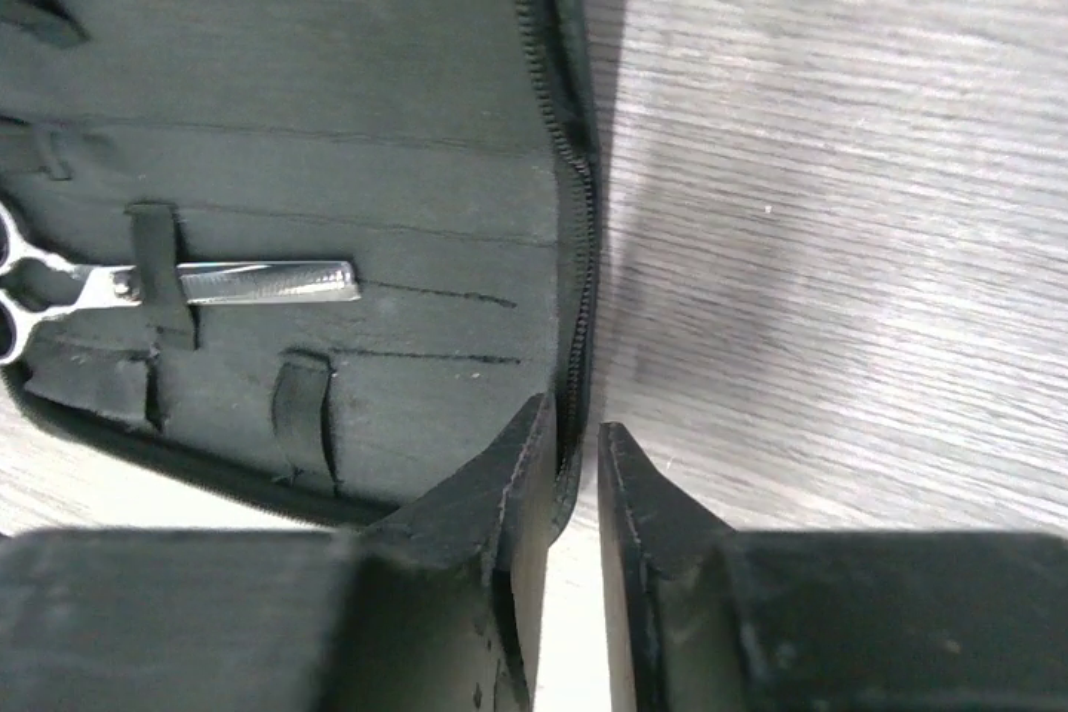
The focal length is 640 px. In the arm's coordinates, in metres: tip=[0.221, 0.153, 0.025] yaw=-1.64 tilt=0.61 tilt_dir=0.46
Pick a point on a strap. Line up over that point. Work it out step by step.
Strap: at (169, 315)
Going straight down, the gripper lands at: (582, 414)
Offset right in the image ≈ -0.126 m
Offset up in the image ≈ 0.014 m
Image right, in the arm's axes = (cos(yaw), sin(yaw)) = (cos(-1.64), sin(-1.64)) = (-0.069, -0.998)
Image up, in the arm's axes = (-sin(yaw), cos(yaw)) = (0.998, -0.069)
Move = offset right × image right + offset up × image up = -0.126 × (-0.069, -0.998) + 0.014 × (0.998, -0.069) = (0.023, 0.125) m
New position = tip + move = (0.221, 0.153) + (0.023, 0.125) = (0.244, 0.278) m
Length of the move = √(0.023² + 0.125²) = 0.127 m
Lined up to begin with (within 0.02 m)? 0.127 ≥ 0.02, so no
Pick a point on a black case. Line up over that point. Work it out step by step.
Black case: at (362, 132)
Going straight down, the gripper lands at: (582, 414)
Offset right in the image ≈ -0.056 m
Offset up in the image ≈ 0.065 m
Image right, in the arm's axes = (cos(yaw), sin(yaw)) = (cos(-1.64), sin(-1.64)) = (-0.069, -0.998)
Image up, in the arm's axes = (-sin(yaw), cos(yaw)) = (0.998, -0.069)
Move = offset right × image right + offset up × image up = -0.056 × (-0.069, -0.998) + 0.065 × (0.998, -0.069) = (0.069, 0.051) m
New position = tip + move = (0.221, 0.153) + (0.069, 0.051) = (0.290, 0.204) m
Length of the move = √(0.069² + 0.051²) = 0.086 m
Lined up to begin with (within 0.02 m)? 0.086 ≥ 0.02, so no
